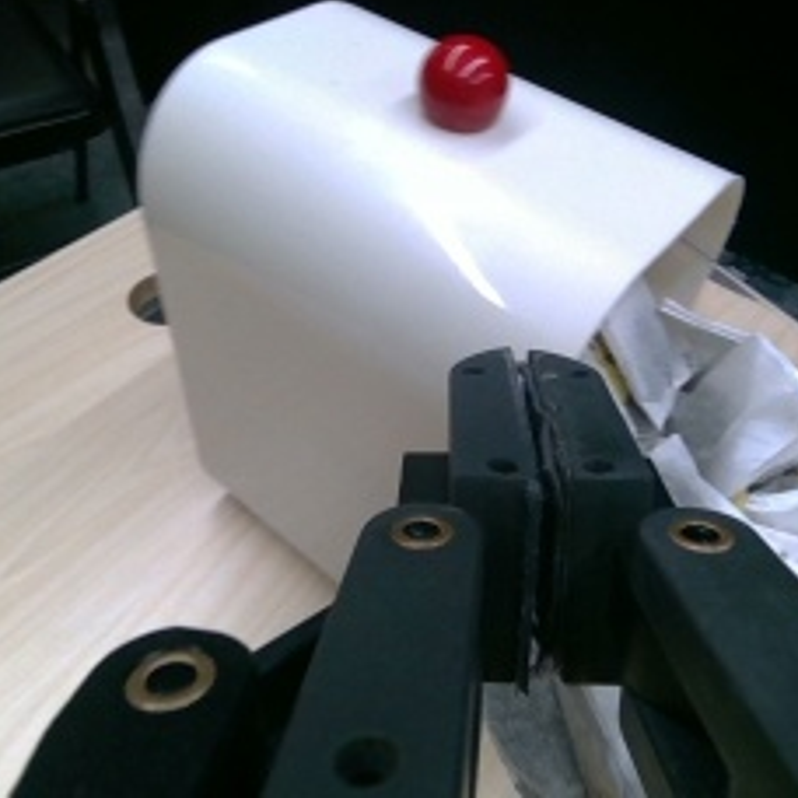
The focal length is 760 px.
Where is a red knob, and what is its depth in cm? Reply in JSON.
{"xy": [463, 78], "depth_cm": 20.4}
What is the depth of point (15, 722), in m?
0.296
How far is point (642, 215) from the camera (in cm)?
20.0
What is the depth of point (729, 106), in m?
1.119
